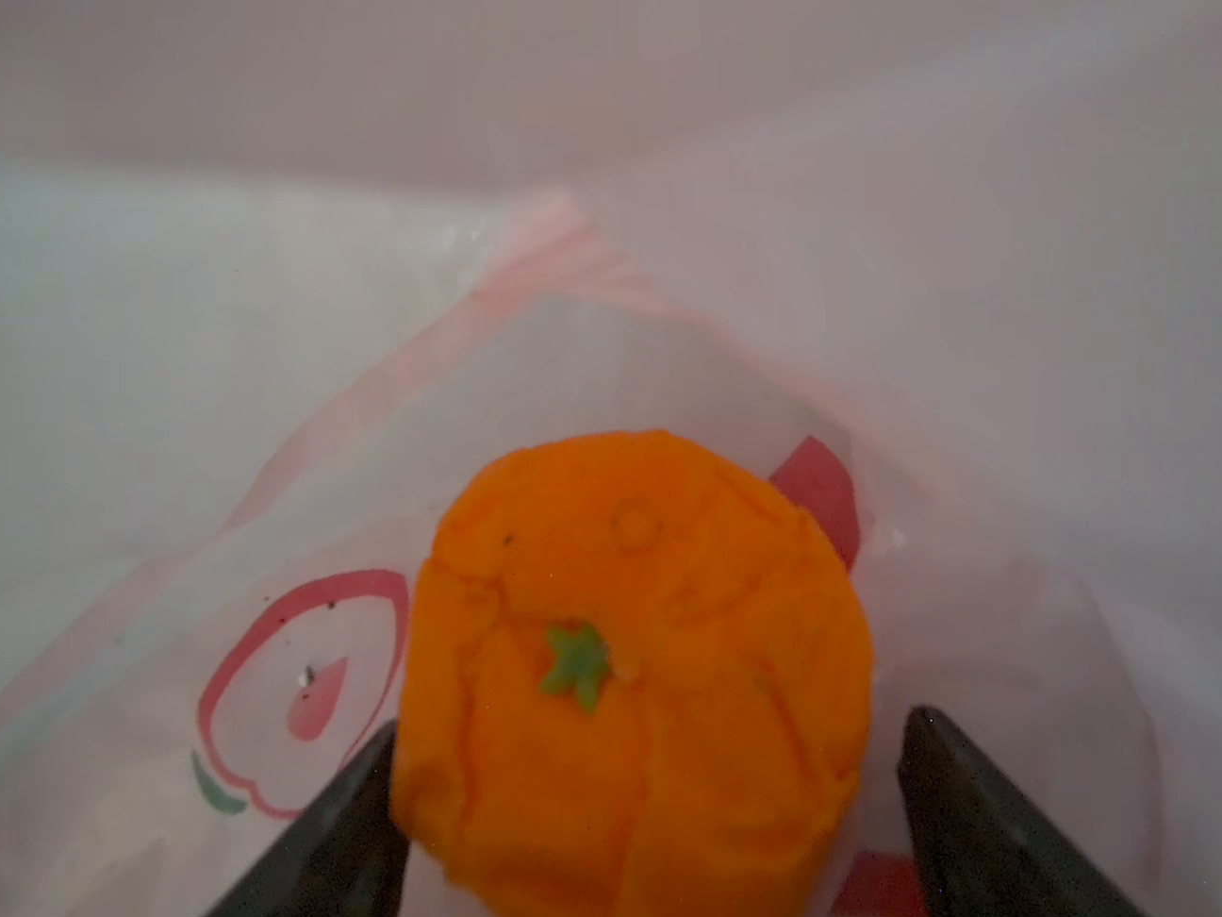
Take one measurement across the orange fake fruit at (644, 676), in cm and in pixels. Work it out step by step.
Real size ≈ 5.7 cm
Opposite edges: (405, 676), (869, 676)
Size in pixels = 869 - 405 = 464 px
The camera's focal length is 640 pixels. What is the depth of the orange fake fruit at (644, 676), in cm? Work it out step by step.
Distance from the camera = focal length * real size / size in pixels = 640 * 5.7 / 464 = 7.9 cm
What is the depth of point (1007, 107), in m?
0.151
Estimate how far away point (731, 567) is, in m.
0.080
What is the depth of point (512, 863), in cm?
6.8
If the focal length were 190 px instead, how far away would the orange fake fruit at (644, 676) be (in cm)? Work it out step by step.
Distance from the camera = focal length * real size / size in pixels = 190 * 5.7 / 464 = 2.3 cm
